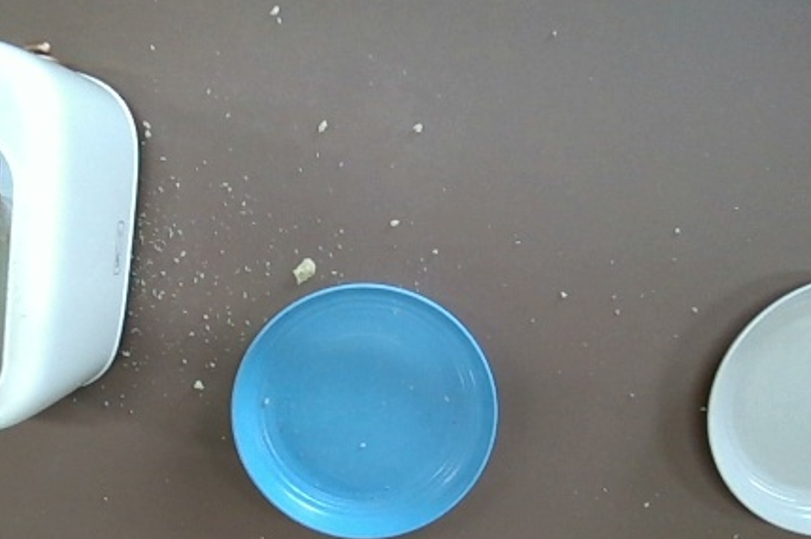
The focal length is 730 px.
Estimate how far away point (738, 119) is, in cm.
51.1
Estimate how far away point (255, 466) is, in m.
0.565
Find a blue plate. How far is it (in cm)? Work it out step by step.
Location: (364, 394)
Edges: (232, 411), (496, 411)
Apparent size = 496 - 232 = 264 px
Actual size ≈ 19.8 cm
Distance = focal length × actual size / apparent size = 730 × 19.8 / 264 = 54.8 cm
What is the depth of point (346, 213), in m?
0.542
